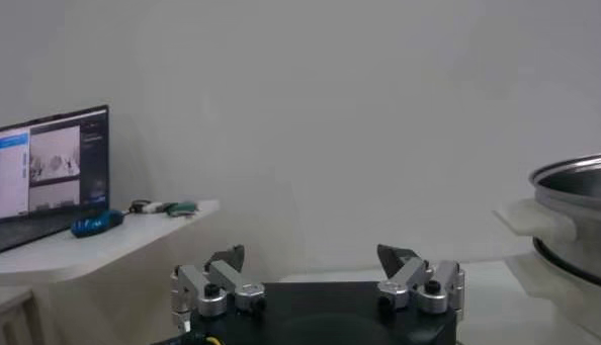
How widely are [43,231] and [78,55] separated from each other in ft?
1.65

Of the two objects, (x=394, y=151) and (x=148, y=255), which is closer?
(x=394, y=151)

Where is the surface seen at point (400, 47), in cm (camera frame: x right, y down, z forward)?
(19.9, -25.1, 66.7)

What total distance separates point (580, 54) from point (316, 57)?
0.48m

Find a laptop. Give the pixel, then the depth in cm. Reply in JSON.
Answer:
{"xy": [39, 175], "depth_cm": 75.0}

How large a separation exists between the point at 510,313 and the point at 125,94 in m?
0.92

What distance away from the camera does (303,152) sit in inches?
29.17

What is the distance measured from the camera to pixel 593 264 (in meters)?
0.28

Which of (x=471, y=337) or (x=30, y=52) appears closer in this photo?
(x=471, y=337)

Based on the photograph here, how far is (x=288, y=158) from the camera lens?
2.462ft

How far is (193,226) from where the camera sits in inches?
32.78

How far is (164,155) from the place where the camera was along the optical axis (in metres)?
0.83

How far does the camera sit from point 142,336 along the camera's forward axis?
91.4cm

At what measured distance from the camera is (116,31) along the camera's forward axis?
0.82m

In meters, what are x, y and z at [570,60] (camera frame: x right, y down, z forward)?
(0.484, -0.201, 0.600)

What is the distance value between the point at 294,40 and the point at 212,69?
0.667 ft

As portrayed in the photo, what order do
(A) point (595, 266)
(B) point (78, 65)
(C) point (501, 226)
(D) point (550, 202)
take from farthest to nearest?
(B) point (78, 65) → (C) point (501, 226) → (D) point (550, 202) → (A) point (595, 266)

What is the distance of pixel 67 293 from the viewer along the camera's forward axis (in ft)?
3.16
